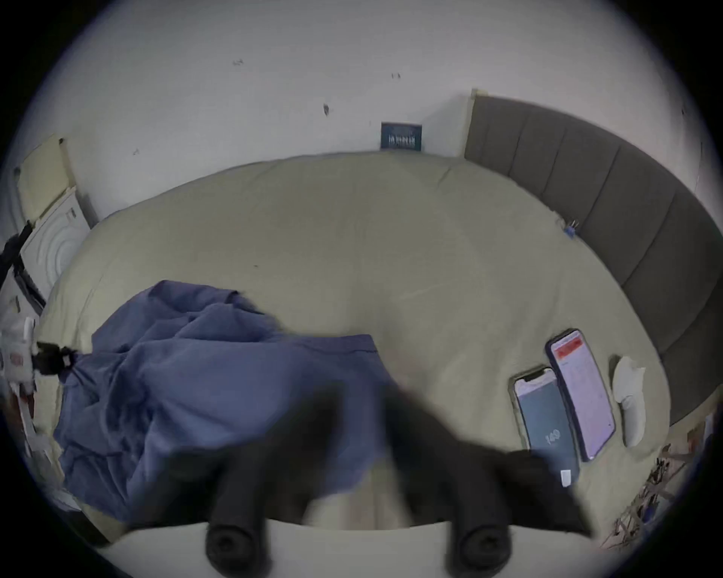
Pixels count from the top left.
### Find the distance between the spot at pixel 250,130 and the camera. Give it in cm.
~63.0cm

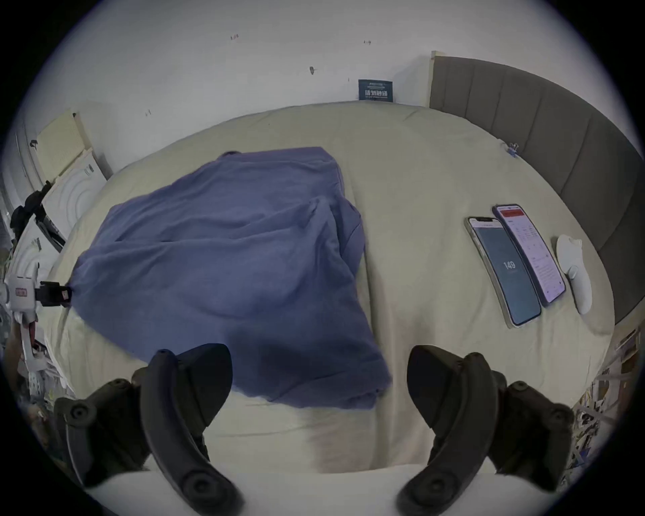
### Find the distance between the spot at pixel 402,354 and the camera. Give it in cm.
~12.4cm

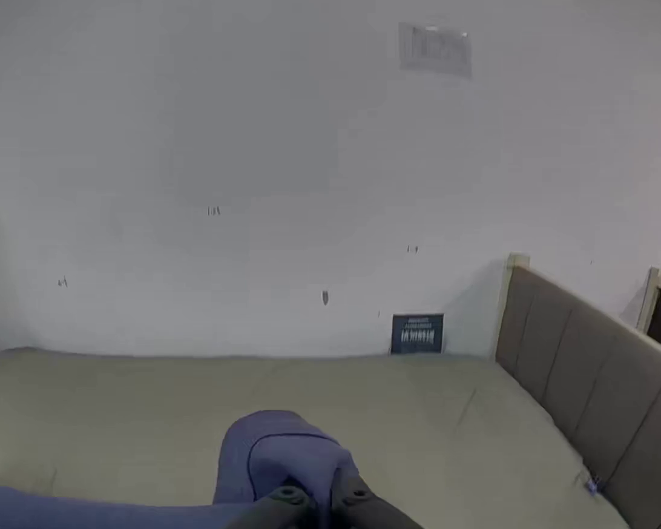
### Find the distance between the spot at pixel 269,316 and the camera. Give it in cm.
~108.7cm

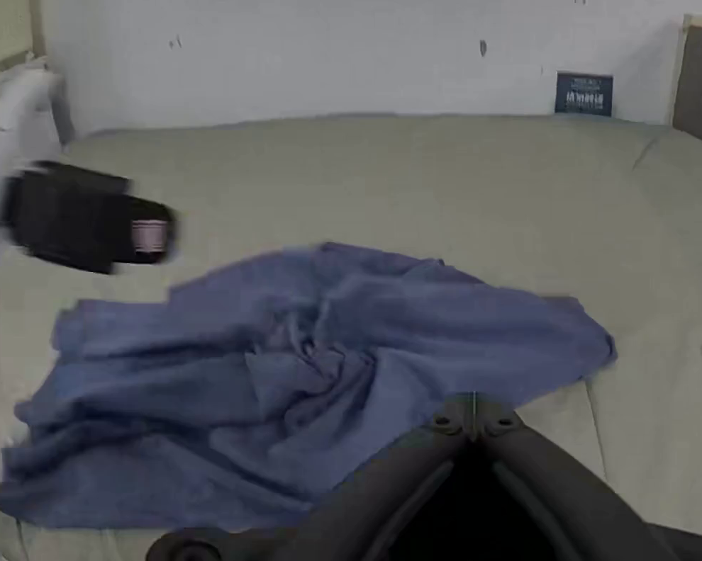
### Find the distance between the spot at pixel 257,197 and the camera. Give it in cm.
~67.7cm

